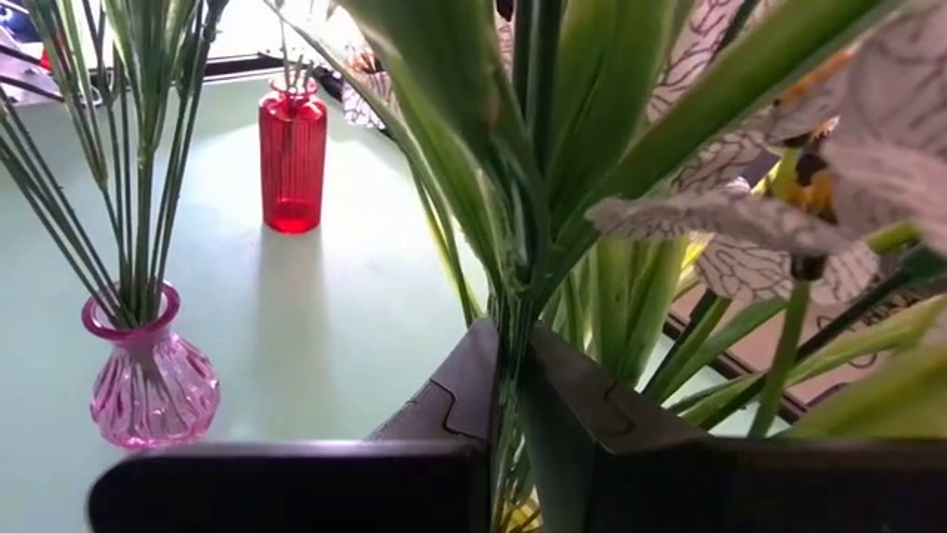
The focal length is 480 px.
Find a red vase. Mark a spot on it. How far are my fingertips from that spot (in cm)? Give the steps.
Where the fingertips would meet: at (514, 343), depth: about 10.9 cm
Red vase: at (290, 163), depth: about 39.9 cm
Ahead = object depth - fingertip depth = 39.9 - 10.9 = 29.0 cm
Right of the fingertips: about -15.9 cm
Down from the fingertips: about -10.1 cm
Total distance = sqrt(ahead^2 + right^2 + down^2) = sqrt(29.0^2 + (-15.9)^2 + (-10.1)^2) = 34.6 cm
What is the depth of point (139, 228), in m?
0.209
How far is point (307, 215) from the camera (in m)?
0.435
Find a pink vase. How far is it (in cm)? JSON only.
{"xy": [141, 387], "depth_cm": 24.9}
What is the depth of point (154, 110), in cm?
17.8
